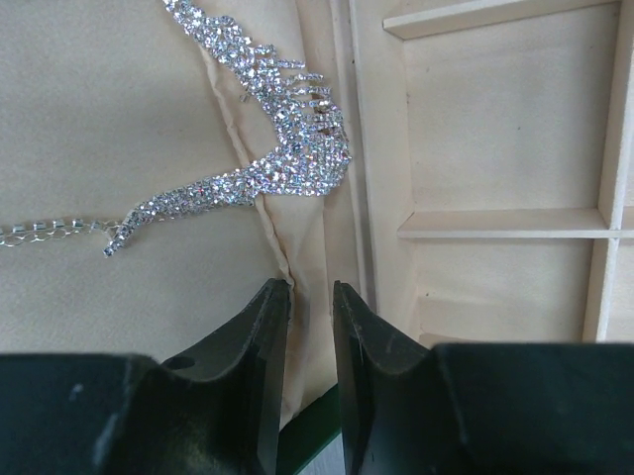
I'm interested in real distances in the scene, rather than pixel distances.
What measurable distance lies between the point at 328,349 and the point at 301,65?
11.6 centimetres

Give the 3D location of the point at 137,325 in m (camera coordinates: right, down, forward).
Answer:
(-0.051, 0.024, 0.109)

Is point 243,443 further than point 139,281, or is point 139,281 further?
point 139,281

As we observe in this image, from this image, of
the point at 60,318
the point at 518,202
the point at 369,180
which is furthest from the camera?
the point at 518,202

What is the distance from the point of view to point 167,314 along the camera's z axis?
0.12 metres

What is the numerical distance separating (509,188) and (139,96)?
5.98 inches

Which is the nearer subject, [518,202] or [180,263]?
[180,263]

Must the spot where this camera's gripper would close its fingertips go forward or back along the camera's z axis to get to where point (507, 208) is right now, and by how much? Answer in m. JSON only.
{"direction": "forward", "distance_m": 0.027}

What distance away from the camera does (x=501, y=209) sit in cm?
17.8

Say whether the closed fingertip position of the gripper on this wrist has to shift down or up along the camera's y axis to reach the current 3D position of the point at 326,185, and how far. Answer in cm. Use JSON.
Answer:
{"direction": "up", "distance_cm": 3.8}

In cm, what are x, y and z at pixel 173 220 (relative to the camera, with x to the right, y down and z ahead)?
(-4.2, -0.6, 11.3)

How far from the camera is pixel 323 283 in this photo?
0.16m

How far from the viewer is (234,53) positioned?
0.372ft

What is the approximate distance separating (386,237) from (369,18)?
3.24 inches

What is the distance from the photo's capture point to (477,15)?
153 millimetres

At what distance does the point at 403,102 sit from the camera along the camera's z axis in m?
0.17

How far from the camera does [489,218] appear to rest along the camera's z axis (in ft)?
0.56

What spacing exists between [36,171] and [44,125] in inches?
0.42

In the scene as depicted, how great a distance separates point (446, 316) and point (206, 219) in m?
0.14

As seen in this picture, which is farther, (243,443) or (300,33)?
(300,33)

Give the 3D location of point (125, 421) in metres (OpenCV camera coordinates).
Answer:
(-0.016, 0.015, 0.031)

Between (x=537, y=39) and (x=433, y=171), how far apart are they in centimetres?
6.6

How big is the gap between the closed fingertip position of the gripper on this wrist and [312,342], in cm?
2.9

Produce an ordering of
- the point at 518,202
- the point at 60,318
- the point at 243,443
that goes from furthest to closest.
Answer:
the point at 518,202
the point at 60,318
the point at 243,443

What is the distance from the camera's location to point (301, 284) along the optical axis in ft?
0.50

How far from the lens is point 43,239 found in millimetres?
89

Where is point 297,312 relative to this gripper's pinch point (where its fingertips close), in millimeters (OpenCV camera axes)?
(-5, 10, 4)
